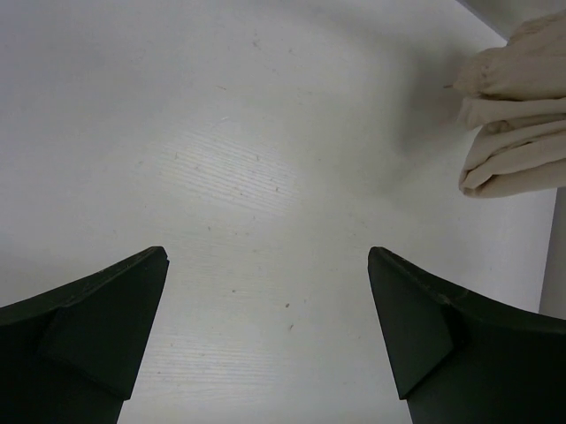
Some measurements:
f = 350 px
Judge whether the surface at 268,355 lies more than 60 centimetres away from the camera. nope
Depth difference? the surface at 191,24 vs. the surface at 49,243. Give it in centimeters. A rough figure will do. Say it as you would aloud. five centimetres
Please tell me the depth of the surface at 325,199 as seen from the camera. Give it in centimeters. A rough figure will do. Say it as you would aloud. forty-two centimetres
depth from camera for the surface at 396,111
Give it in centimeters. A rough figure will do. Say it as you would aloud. forty-seven centimetres
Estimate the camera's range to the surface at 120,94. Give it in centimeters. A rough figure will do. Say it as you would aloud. thirty-one centimetres
